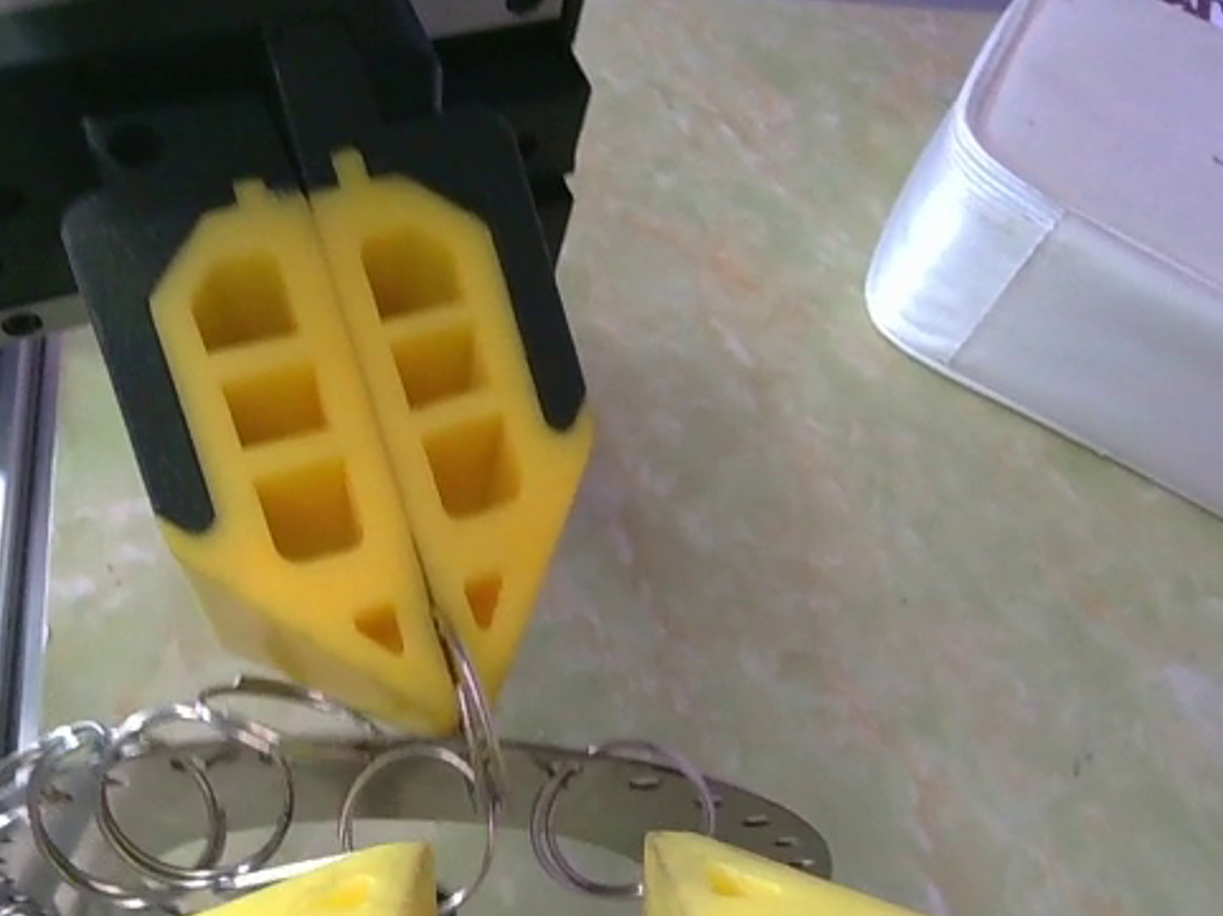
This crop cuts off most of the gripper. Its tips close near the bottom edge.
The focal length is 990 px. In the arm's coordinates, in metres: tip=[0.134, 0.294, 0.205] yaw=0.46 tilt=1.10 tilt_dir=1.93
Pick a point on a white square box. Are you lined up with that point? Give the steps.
White square box: at (1125, 219)
Going straight down, the gripper lands: below the image
Gap right in the image ≈ 0.253 m
Gap up in the image ≈ 0.285 m
Image right, in the arm's axes = (cos(yaw), sin(yaw)) = (cos(0.46), sin(0.46)) = (0.896, 0.444)
Image up, in the arm's axes = (-sin(yaw), cos(yaw)) = (-0.444, 0.896)
Move = gap right * image right + gap up * image up = 0.253 * (0.896, 0.444) + 0.285 * (-0.444, 0.896) = (0.100, 0.368) m
Target = tip + move = (0.134, 0.294) + (0.100, 0.368) = (0.234, 0.662) m
Distance to move = sqrt(0.100^2 + 0.368^2) = 0.381 m
Lined up (within 0.02 m)? 0.381 >= 0.02, so no
